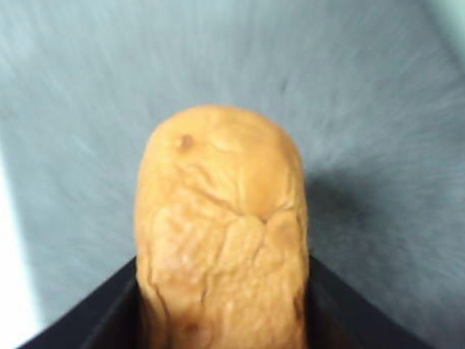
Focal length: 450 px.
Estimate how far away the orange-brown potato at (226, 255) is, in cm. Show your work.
True size ≈ 4.0 cm
Endpoints: (138, 256), (307, 255)
Apparent size = √((307 - 138)² + (256 - 255)²) = 169 px
Depth = focal length × true size / apparent size = 450 × 4.0 / 169 = 10.7 cm
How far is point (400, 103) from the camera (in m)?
0.199
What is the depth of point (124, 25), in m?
0.235
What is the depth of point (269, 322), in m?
0.099
